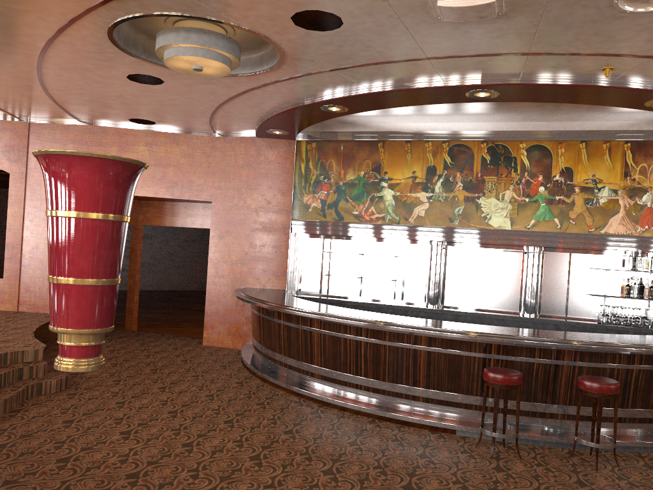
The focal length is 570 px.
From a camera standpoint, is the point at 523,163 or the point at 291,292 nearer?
the point at 523,163

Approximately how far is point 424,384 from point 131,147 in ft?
20.9

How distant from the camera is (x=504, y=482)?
4.50 m

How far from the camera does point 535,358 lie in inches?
219

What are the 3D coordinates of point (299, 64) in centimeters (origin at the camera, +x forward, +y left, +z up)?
(571, 27, 190)

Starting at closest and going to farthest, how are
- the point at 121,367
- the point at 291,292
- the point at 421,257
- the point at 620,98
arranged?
the point at 620,98, the point at 121,367, the point at 421,257, the point at 291,292

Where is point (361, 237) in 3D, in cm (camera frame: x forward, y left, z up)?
(930, -57, 26)

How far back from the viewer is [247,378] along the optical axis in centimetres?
746

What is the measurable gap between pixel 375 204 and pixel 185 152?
3.34 m

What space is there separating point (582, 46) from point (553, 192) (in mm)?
3711

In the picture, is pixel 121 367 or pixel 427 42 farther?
pixel 121 367

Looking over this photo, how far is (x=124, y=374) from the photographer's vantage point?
23.7 ft

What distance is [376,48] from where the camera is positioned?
5141 millimetres

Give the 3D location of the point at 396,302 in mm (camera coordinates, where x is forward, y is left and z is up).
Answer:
(9084, -1122, -801)

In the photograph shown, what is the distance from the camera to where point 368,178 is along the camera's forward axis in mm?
9078

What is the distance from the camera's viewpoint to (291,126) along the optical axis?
834 cm

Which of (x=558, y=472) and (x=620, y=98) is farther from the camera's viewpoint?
(x=620, y=98)

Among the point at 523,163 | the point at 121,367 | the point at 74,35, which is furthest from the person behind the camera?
the point at 523,163

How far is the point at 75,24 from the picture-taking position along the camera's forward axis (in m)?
5.02

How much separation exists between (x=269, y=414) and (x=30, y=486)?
248 centimetres

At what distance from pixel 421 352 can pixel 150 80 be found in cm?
507

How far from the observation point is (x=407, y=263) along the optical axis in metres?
9.07

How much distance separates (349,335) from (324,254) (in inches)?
132
